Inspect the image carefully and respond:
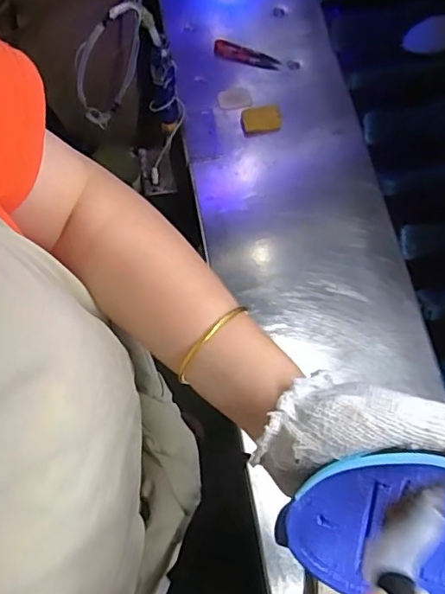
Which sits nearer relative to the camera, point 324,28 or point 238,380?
point 238,380

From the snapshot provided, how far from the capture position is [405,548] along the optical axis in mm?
223

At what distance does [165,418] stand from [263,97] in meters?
0.539

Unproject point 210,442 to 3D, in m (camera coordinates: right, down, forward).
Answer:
(-0.017, 0.185, 0.662)

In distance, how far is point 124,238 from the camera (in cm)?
32.8

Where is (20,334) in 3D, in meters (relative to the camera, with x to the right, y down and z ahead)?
(-0.085, 0.016, 0.215)

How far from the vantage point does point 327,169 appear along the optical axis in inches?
30.47

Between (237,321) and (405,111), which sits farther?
(405,111)

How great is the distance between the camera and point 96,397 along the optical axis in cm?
26.4

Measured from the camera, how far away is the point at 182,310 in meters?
0.330

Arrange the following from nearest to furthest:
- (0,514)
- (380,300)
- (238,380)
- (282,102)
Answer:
(0,514) < (238,380) < (380,300) < (282,102)

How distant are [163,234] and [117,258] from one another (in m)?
0.033

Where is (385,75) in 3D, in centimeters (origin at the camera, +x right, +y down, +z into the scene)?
(24.4, -33.5, 90.0)

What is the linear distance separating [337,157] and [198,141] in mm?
194

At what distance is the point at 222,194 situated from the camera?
2.441 ft

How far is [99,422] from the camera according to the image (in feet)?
0.873

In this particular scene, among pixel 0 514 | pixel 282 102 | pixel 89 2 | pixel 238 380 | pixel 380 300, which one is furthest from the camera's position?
pixel 89 2

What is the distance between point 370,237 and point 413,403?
480 mm

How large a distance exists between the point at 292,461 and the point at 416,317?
0.434 metres

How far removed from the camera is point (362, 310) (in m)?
0.675

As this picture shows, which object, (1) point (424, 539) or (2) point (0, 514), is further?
(1) point (424, 539)

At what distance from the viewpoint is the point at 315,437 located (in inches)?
11.01

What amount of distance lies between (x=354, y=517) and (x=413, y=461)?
0.043 metres
